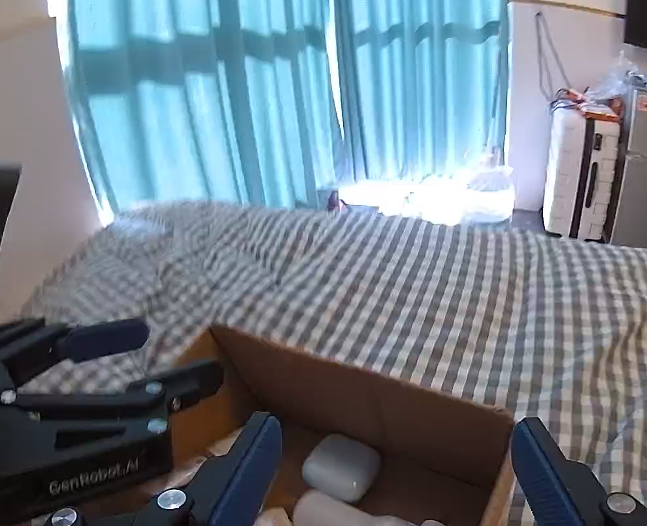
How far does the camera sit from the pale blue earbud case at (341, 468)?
In camera coordinates, the pale blue earbud case at (341, 468) has a depth of 10.0 in.

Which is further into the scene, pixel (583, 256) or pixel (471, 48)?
Checking pixel (583, 256) against pixel (471, 48), the farther from the camera turns out to be pixel (471, 48).

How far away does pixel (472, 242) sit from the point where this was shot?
Along the camera's viewing axis, pixel (472, 242) is 18.5 in out.

